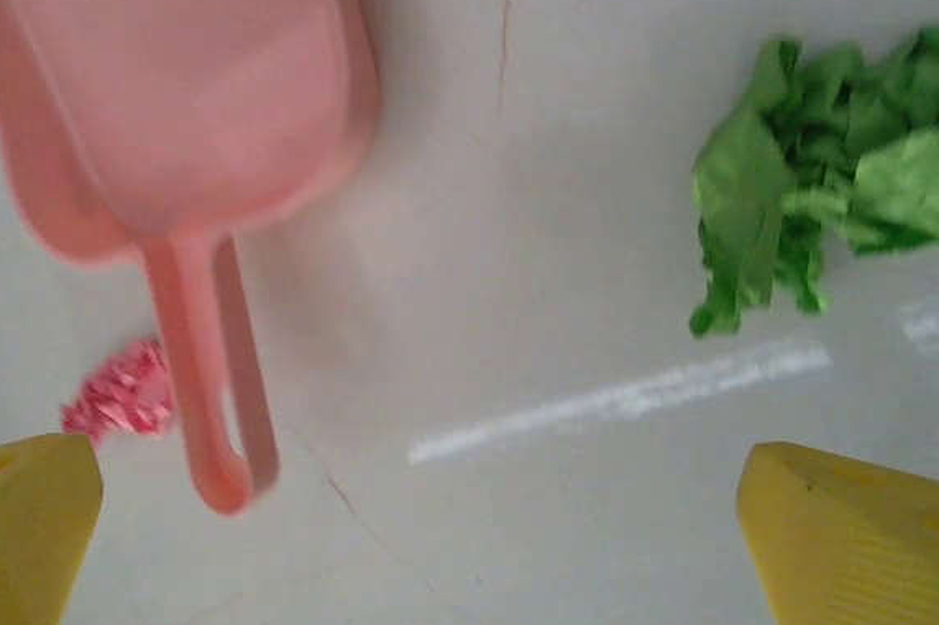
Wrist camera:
To pan the camera from the green scrap at column 824, row 181 toward the pink dustpan, which way should it not turn, left or right?
right
If the pink dustpan were perfectly sharp in this shot, would any blur on the green scrap at column 824, row 181 come from it being in front of the focus or behind the focus?
in front of the focus
If I draw an arrow from the gripper to the pink dustpan, does it point right or left?
left
In photo terms, if a rope tied to the pink scrap at column 119, row 399 is pulled leftwards, does the pink scrap at column 119, row 399 move toward the centre or away from the centre?
away from the centre
Would a rightward sideways sweep of the gripper, in the camera's view, be the direction that could clip the pink scrap at column 119, row 399?
no
Ranked by vertical place in the image, with rank 1 nearest the top edge, which of the pink dustpan or the pink scrap at column 119, row 399 has the higher-numbered rank?
the pink scrap
